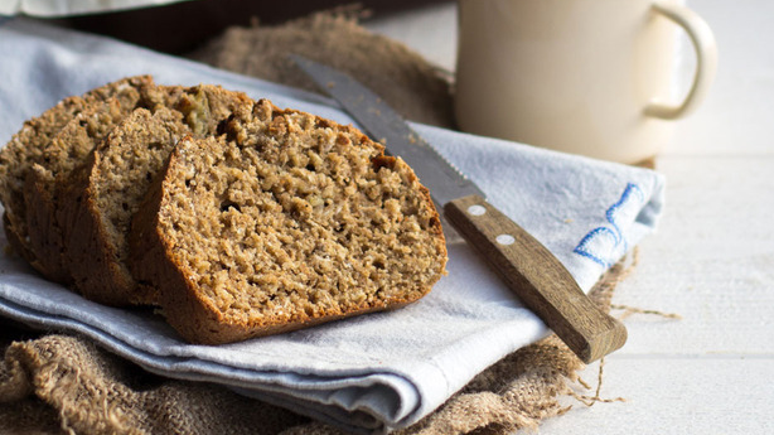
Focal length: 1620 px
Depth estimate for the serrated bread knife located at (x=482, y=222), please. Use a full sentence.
Along the camera's viewing axis, the serrated bread knife located at (x=482, y=222) is 50.5 cm out.

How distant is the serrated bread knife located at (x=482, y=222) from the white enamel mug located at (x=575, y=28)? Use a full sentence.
The segment joining the white enamel mug located at (x=575, y=28) and the serrated bread knife located at (x=482, y=222) has a length of 8.9 cm.

